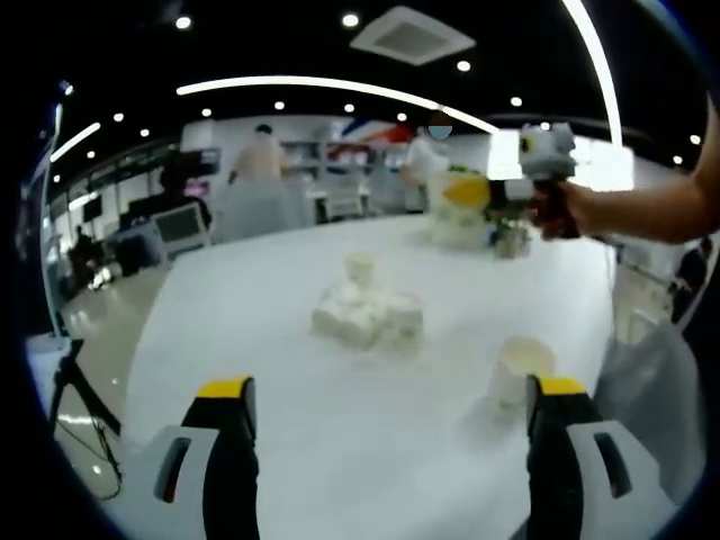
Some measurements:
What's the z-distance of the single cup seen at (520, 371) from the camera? Estimated at 19.9 cm.
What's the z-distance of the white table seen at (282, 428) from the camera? Estimated at 22.2 cm.
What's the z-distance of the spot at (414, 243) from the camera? Estimated at 90.2 cm.
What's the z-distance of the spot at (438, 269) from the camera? Estimated at 67.7 cm.
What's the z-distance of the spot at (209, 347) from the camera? Estimated at 32.8 cm.
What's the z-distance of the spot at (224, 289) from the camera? Estimated at 52.0 cm.
